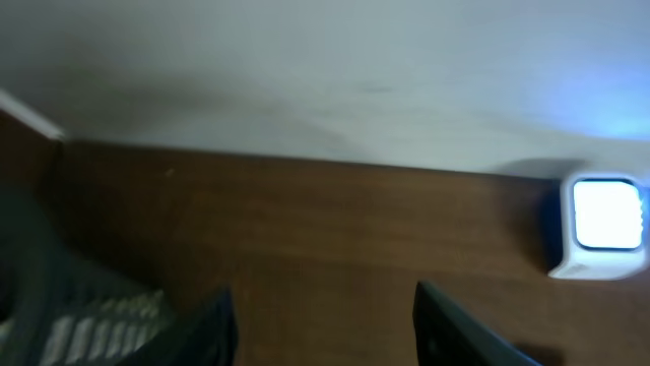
1. How far must the arm move sideways so the gripper is aligned with the white barcode scanner? Use inches. No need to be exact. Just the number. Positive means left.
-13
2. how far is the white barcode scanner in front of gripper along the direction its pointing
Use inches. No need to be exact. Just the number.
10
3. What translation, sideways and vertical only, points the jaws at the grey gridded basket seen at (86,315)? Use inches. No need to be exact. Just the number. Positive means left and up.
(9, -7)
4. Need depth of the grey gridded basket from the camera. Use inches. No need to be exact. Just the number.
12
